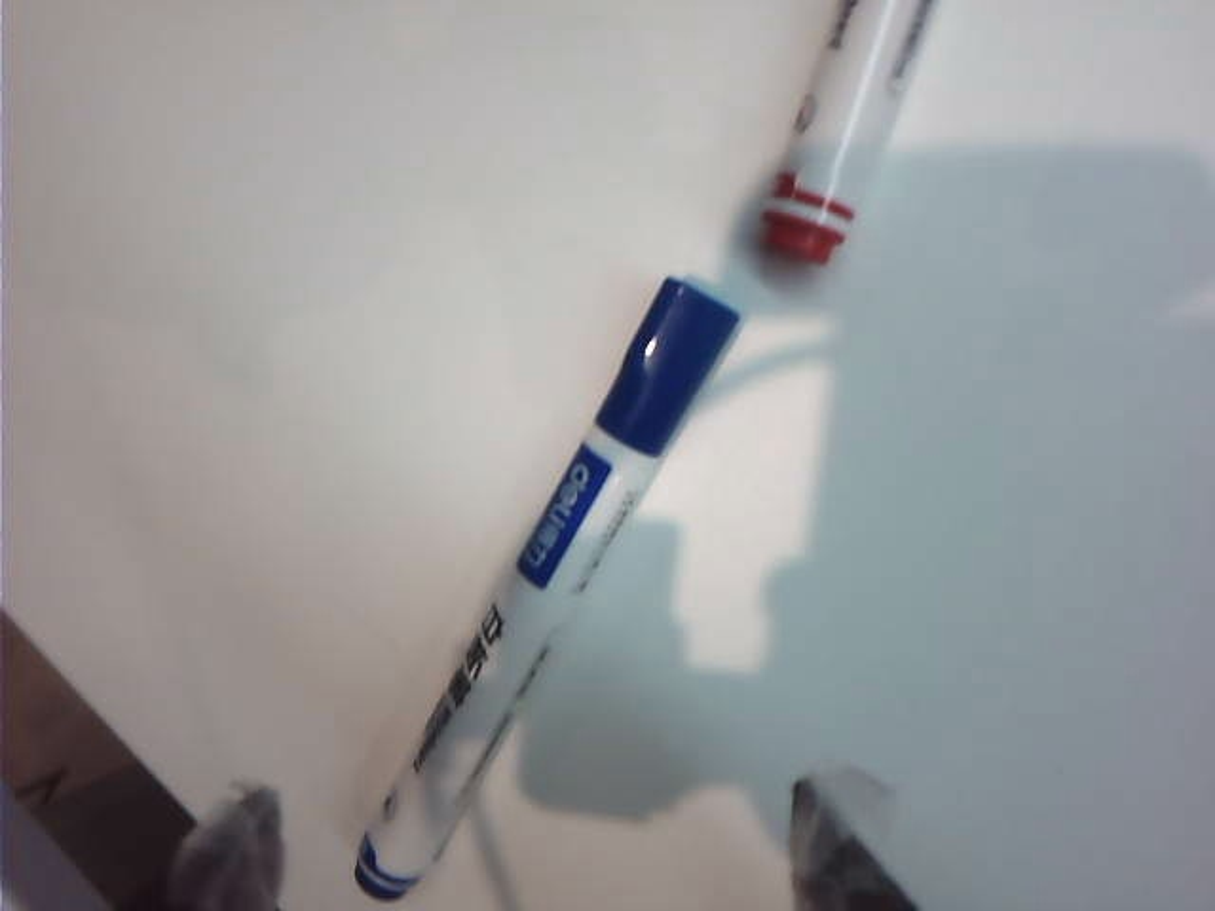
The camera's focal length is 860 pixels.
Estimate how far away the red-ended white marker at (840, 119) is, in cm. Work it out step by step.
Actual span ≈ 1.6 cm
Opposite edges: (801, 105), (888, 137)
Span in pixels = √((888 − 801)² + (137 − 105)²) = 93 px
Distance from the camera = focal length × actual span / span in pixels = 860 × 1.6 / 93 = 14.8 cm
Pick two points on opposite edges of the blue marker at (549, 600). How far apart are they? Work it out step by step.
Actual span ≈ 1.4 cm
Opposite edges: (511, 579), (571, 612)
Span in pixels = √((571 − 511)² + (612 − 579)²) = 68 px
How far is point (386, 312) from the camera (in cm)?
18.6
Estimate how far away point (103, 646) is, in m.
0.214
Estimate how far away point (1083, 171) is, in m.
0.151
